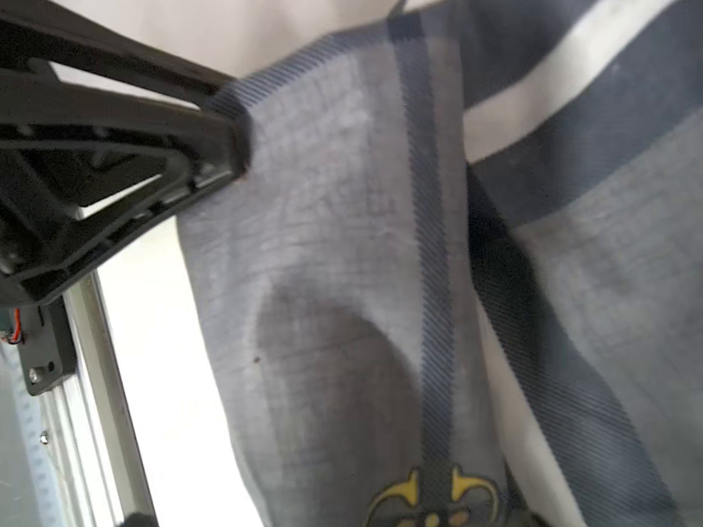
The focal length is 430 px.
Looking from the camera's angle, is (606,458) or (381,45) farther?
(606,458)

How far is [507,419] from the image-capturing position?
0.13 m

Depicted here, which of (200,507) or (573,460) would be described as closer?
(573,460)

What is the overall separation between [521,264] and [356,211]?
0.06m

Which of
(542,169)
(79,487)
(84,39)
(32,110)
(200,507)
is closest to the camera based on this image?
(32,110)

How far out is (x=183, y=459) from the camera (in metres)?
0.22

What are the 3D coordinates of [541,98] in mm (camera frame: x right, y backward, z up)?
(52, -124, 42)

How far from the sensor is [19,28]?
0.10 metres

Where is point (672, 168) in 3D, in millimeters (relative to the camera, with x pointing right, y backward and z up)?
(76, -109, 21)

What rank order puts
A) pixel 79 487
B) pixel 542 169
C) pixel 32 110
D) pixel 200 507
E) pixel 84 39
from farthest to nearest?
pixel 79 487, pixel 200 507, pixel 542 169, pixel 84 39, pixel 32 110

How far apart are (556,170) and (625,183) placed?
0.02 meters

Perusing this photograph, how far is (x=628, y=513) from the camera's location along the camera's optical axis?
0.11m

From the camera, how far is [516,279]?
12.8 cm

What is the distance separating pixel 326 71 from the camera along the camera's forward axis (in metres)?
0.09

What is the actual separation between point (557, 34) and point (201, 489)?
0.770ft

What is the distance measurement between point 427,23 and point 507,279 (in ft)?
0.23

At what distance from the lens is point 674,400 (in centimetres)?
10.8

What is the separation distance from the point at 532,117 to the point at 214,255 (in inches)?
3.73

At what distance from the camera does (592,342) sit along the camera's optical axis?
118 millimetres

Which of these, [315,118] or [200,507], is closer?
[315,118]

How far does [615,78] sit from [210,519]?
0.24 metres

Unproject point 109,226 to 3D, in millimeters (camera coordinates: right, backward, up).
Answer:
(-65, -110, 9)

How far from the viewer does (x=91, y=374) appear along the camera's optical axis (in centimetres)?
26.7
